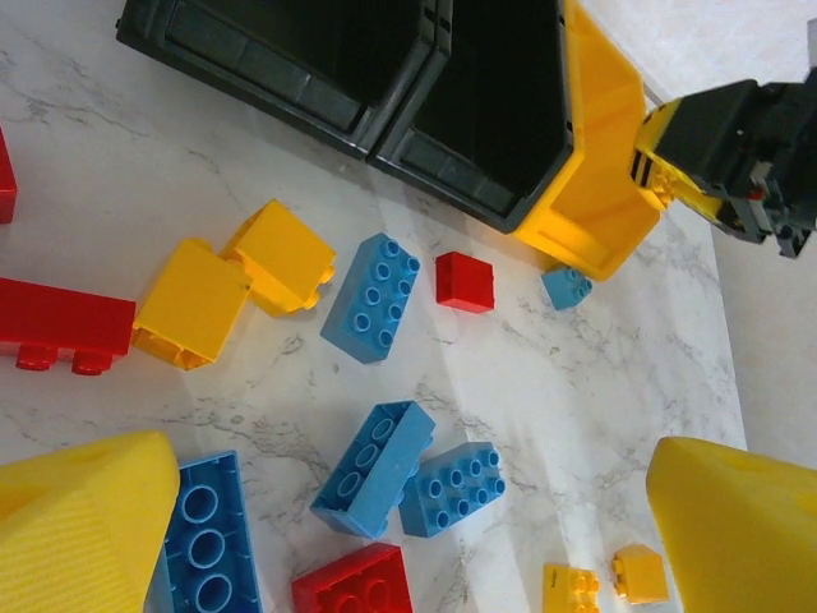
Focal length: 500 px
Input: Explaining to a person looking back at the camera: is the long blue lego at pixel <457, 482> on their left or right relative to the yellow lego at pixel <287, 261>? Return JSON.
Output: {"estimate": "left"}
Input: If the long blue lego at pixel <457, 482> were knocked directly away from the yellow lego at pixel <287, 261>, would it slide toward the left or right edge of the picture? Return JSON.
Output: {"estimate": "right"}
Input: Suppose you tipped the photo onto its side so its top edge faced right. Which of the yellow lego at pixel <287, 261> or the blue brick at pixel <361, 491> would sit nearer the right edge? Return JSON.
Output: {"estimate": "the yellow lego"}
